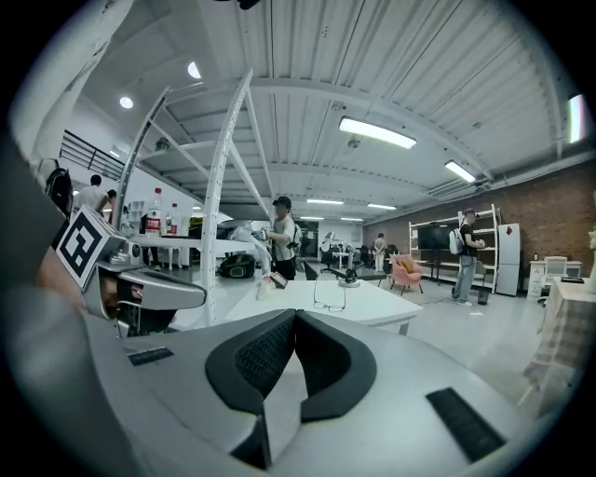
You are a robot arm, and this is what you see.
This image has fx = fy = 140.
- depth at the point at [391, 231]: 478 centimeters
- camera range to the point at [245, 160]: 125 centimeters
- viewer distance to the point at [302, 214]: 486 centimeters
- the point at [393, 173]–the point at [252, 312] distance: 410 centimeters
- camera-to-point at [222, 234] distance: 115 centimeters
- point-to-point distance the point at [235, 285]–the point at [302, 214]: 395 centimeters
